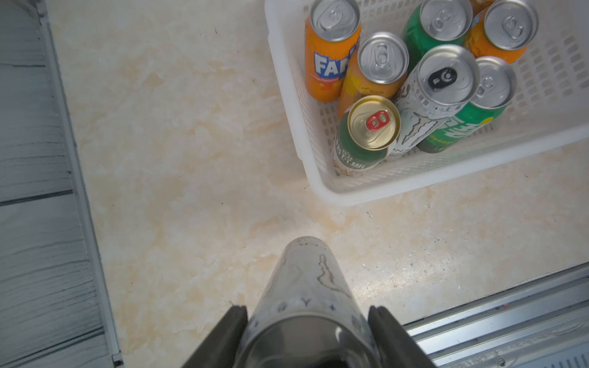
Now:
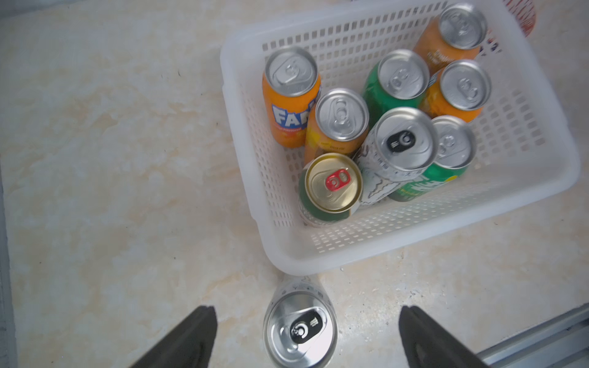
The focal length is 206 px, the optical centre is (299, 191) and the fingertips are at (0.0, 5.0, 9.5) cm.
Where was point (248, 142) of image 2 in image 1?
[292, 88]
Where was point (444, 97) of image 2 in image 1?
[487, 37]
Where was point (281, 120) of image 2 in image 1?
[320, 69]
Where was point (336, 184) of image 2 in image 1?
[376, 125]
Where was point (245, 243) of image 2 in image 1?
[282, 191]
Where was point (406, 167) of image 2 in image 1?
[446, 102]
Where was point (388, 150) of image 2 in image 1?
[429, 87]
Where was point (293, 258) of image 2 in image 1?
[335, 192]
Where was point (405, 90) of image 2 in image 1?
[447, 32]
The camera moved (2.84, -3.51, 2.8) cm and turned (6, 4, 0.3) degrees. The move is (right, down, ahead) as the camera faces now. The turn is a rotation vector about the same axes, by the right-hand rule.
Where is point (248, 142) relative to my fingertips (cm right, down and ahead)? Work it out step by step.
In image 1: (292, 88)
Lens distortion: small
Without the rotation = (292, 88) rotated by (-6, -4, -0.3) degrees = (278, 113)
Parallax in x = 278 - 248 = 30 px
Pixels from centre = 278 - 299 = -21 px
Depth = (focal length * move right - pixels from centre * move ahead) / parallax = (206 * 2.84 - (-21) * 2.8) / 30 = (585.04 - (-58.8)) / 30 = 643.84 / 30 = 21.5 cm
Right of the camera ~ -5.4 cm
Down from the camera ~ -4.8 cm
Offset = (right, down, depth) - fingertips = (-5.4, -4.8, 21.5) - (0.0, 5.0, 9.5) = (-5.4, -9.8, 12.0) cm
Would the fingertips close on that exact spot? no
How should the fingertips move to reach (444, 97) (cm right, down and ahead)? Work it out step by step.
In image 1: (487, 37)
Lens distortion: small, but non-square pixels can throw off triangulation
Depth by eye ~ 20.9 cm
Right of the camera ~ 14.7 cm
Down from the camera ~ -9.0 cm
Offset = (right, down, depth) - fingertips = (14.7, -9.0, 20.9) - (0.0, 5.0, 9.5) = (14.7, -14.0, 11.4) cm
Would the fingertips close on that exact spot? no
